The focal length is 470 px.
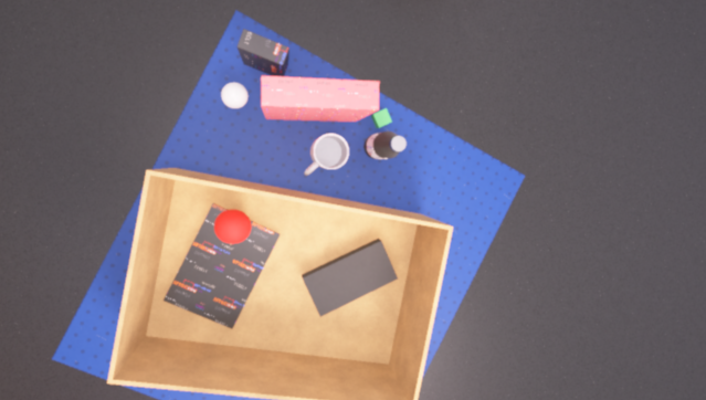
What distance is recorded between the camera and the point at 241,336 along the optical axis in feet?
3.71

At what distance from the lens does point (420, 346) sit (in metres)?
1.00

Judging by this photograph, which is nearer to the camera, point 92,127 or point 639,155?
point 92,127

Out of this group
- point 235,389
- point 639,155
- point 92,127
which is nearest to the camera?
point 235,389

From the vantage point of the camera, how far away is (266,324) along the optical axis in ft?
3.73

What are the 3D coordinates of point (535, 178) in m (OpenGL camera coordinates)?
(0.745, 0.088, -1.870)

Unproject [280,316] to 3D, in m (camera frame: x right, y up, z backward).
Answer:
(-0.175, -0.282, -1.141)

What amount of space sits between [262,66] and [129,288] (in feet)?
1.71

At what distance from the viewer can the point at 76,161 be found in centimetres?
161.3

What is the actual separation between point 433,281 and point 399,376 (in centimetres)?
27.0

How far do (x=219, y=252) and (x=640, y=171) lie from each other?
1772mm

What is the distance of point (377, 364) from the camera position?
1181 millimetres

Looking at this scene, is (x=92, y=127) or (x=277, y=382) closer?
(x=277, y=382)

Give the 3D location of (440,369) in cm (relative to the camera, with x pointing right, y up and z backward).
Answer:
(35.4, -68.4, -187.9)

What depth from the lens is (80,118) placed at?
1.60 meters

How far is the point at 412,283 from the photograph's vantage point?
1.12 metres

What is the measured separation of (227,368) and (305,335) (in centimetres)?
21.1

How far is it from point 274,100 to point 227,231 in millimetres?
337

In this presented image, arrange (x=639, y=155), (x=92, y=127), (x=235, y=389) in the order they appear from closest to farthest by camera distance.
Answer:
(x=235, y=389) < (x=92, y=127) < (x=639, y=155)

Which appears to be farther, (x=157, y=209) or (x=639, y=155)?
(x=639, y=155)

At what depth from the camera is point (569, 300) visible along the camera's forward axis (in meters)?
1.94

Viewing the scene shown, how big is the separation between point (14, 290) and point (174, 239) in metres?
0.92

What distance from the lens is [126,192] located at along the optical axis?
5.396ft
